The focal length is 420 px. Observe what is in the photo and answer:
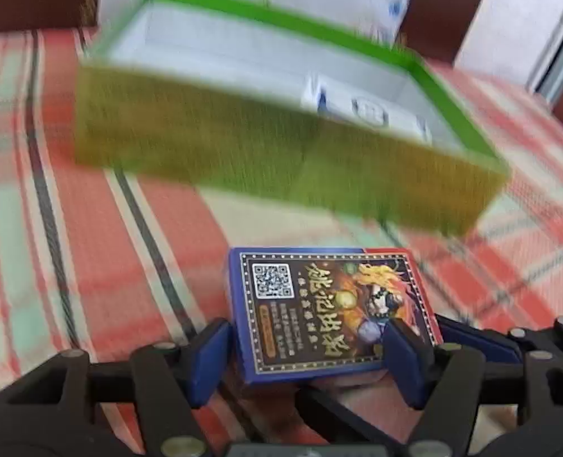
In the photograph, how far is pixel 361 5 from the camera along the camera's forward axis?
0.56 metres

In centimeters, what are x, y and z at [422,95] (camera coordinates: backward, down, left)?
(-37.9, -13.0, -13.6)

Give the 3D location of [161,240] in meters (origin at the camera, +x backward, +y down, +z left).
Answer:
(-0.201, 0.006, 0.059)

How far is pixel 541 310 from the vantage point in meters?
0.26

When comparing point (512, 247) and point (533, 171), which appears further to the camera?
point (533, 171)

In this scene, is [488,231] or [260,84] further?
[260,84]

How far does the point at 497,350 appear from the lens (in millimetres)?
156

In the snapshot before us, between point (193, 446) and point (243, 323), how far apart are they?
8.0 cm

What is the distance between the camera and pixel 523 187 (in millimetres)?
415

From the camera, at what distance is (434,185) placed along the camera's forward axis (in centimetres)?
25.5

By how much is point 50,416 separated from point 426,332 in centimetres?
14.0

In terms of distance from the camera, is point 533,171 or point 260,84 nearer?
point 260,84

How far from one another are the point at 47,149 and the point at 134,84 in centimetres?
7.4

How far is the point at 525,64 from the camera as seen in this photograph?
974 millimetres

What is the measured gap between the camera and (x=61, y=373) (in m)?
0.09

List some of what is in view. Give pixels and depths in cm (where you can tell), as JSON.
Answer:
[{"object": "open green box", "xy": [261, 138], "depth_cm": 22.2}, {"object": "white packet", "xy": [368, 110]}]

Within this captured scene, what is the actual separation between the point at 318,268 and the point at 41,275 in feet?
0.39

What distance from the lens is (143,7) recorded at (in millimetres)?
302
